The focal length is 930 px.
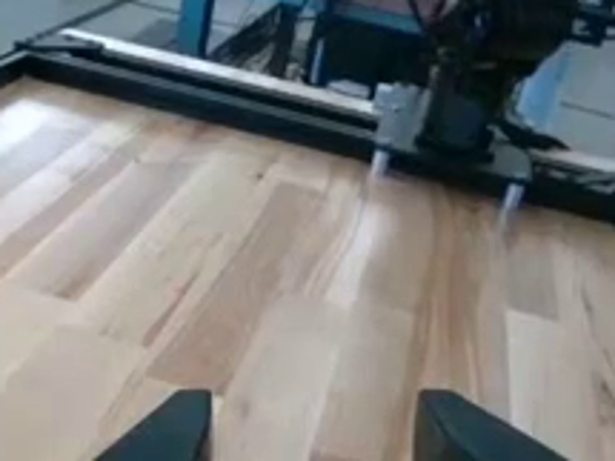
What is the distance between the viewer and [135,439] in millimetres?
88

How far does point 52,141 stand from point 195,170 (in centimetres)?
10.6

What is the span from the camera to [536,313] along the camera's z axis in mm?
573

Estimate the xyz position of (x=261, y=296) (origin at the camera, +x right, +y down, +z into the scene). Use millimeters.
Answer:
(-27, 37, 519)

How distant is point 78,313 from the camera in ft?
1.513

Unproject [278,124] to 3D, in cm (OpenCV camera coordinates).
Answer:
(-2.6, -8.8, 78.0)

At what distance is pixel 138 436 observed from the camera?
8.9 centimetres

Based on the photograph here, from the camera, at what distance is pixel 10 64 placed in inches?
30.11

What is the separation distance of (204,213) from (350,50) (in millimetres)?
1432

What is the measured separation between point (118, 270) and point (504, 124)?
40.6 centimetres

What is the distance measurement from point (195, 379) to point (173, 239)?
15.0cm

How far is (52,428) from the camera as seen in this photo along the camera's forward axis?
1.226 ft

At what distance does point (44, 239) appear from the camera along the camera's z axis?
0.525 metres

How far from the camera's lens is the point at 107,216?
1.876 ft

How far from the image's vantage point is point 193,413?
97mm

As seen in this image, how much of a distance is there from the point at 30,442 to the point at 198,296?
0.158 metres

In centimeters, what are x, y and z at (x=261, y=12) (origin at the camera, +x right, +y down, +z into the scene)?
(-11.3, -50.7, 219.6)
